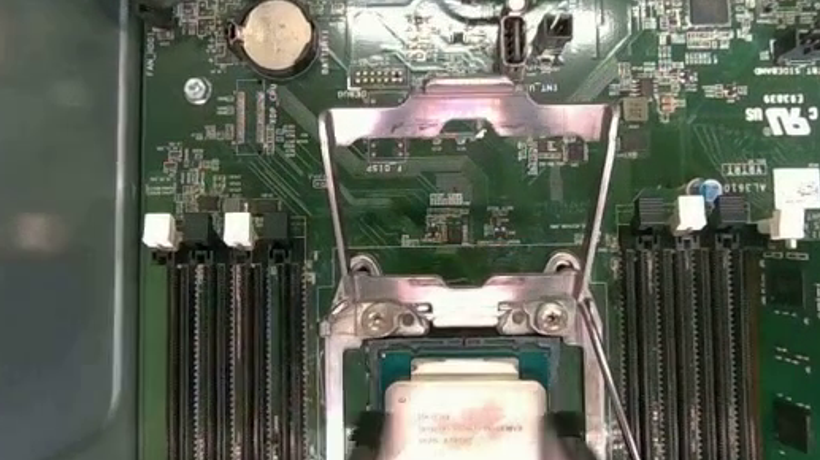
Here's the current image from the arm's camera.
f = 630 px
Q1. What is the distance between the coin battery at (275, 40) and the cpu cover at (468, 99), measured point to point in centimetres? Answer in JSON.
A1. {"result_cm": 5.6}

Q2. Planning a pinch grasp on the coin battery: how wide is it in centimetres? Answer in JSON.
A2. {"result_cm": 2.1}

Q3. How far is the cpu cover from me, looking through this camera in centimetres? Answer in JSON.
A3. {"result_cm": 17.5}

